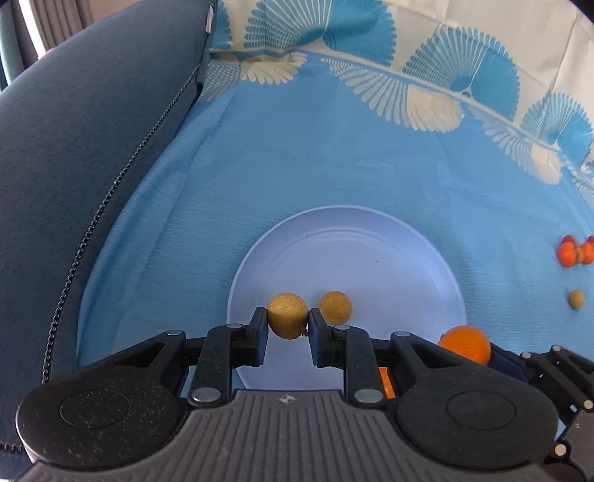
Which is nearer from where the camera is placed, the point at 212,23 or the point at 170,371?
the point at 170,371

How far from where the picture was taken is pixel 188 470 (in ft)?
0.118

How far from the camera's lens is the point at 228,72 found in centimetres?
37.4

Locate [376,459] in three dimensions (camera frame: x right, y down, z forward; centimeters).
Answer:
(1.7, 4.1, 4.0)

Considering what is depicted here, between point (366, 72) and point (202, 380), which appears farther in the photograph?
point (366, 72)

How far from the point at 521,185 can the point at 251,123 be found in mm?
428

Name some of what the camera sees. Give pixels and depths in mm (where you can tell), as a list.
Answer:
- small tan round fruit (287,314): 130 mm
- lone tan fruit (576,299)
- pale blue plate (371,245): 243 mm
- dark blue zipped cushion (93,156): 189 mm
- orange (466,343): 127 mm

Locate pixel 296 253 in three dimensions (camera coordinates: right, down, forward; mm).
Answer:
(6, 5, 232)

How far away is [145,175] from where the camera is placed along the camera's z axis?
0.256 meters

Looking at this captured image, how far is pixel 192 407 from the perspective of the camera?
56 millimetres

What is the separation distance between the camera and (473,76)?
0.364 m

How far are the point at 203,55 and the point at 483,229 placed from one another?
0.484m

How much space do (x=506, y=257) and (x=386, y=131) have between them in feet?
0.748

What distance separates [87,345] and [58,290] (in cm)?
5.8

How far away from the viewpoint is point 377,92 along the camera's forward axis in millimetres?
365

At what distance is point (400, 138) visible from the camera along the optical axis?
0.330 m

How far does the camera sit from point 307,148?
305 mm

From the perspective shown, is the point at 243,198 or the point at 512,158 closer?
the point at 243,198
